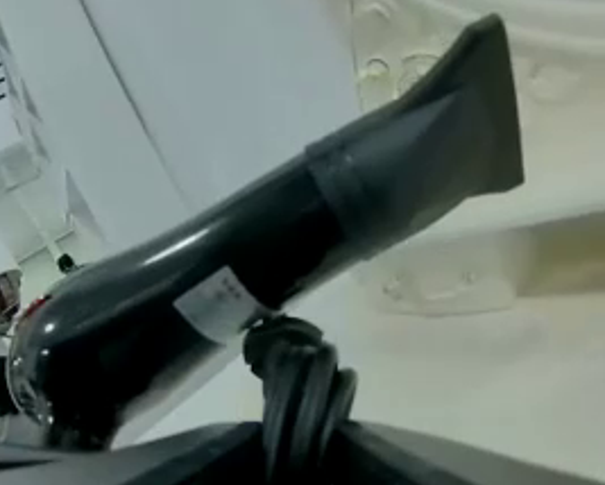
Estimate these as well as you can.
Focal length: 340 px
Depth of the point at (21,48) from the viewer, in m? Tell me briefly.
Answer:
The distance from the camera to the point at (21,48) is 0.714 meters.
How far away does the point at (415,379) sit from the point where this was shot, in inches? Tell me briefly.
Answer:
From where the picture was taken, the point at (415,379) is about 9.9 inches away.
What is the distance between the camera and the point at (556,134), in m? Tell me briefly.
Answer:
From where the picture was taken, the point at (556,134) is about 0.247 meters away.
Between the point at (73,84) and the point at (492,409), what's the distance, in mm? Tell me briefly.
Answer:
Measured point to point, the point at (73,84) and the point at (492,409) are 1115 millimeters apart.
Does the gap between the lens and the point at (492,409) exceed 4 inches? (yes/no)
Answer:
Yes.
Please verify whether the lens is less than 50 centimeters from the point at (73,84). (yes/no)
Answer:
No.
